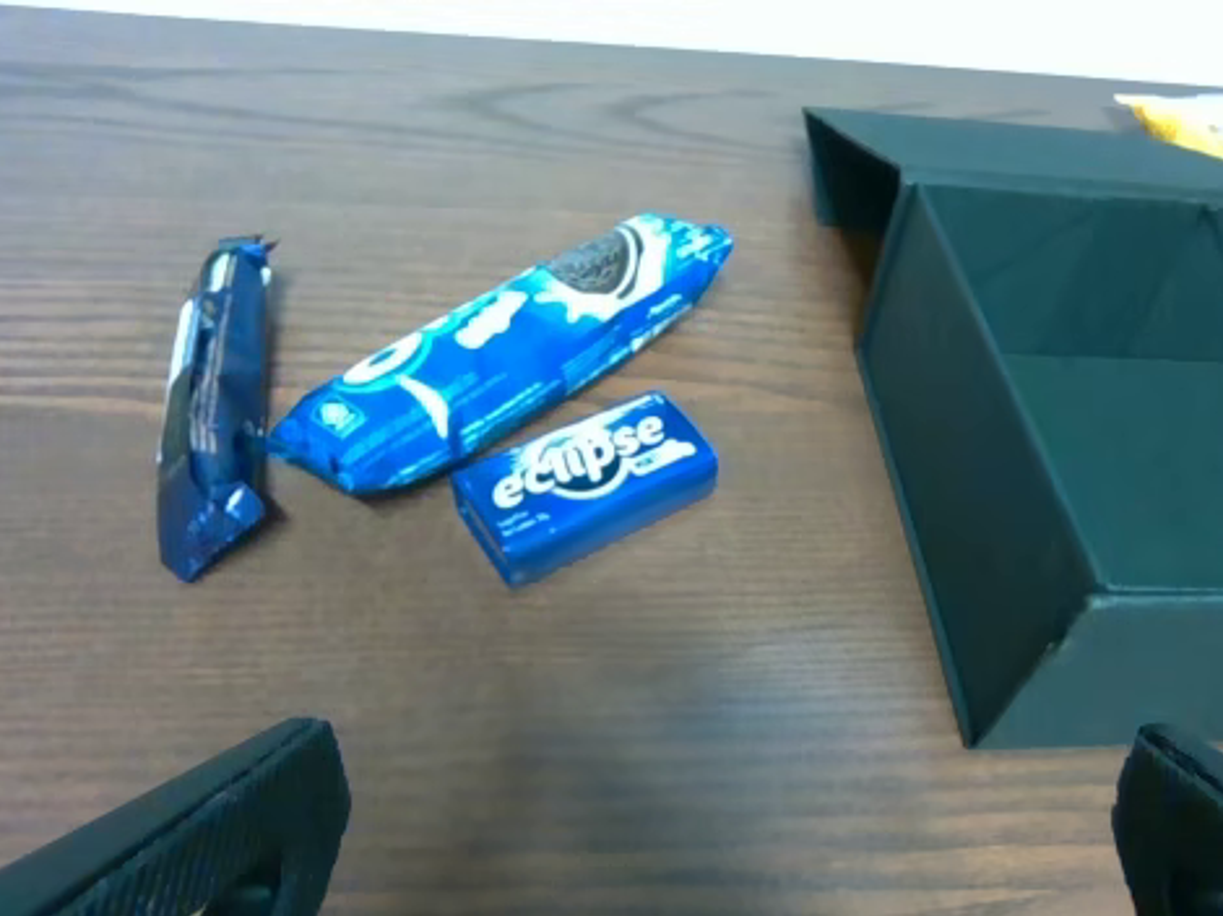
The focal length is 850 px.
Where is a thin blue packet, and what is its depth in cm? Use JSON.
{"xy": [506, 355], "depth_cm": 27.9}
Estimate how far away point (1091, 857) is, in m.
0.22
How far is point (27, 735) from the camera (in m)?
0.21
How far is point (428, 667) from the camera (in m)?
0.24
